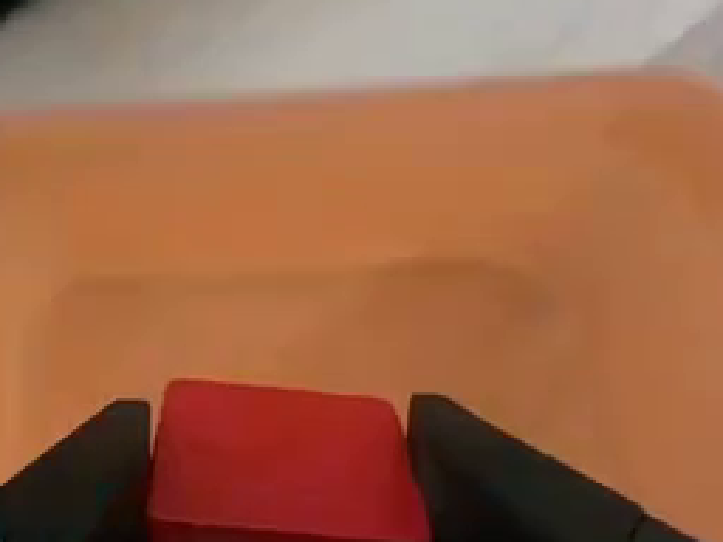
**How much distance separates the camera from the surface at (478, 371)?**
Roughly 190 millimeters

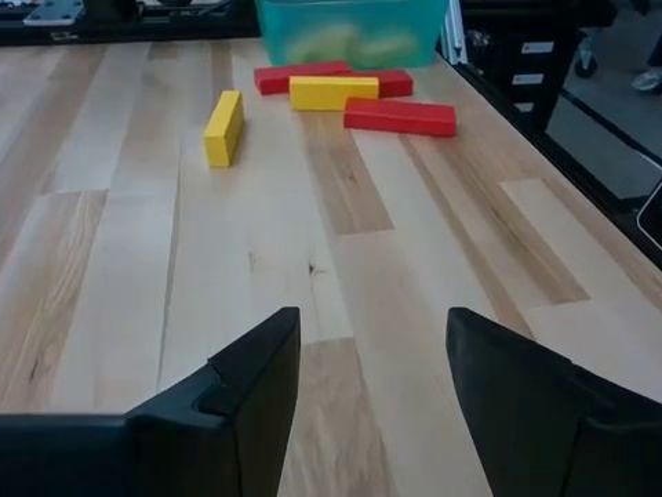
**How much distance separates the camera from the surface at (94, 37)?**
Roughly 494 millimeters

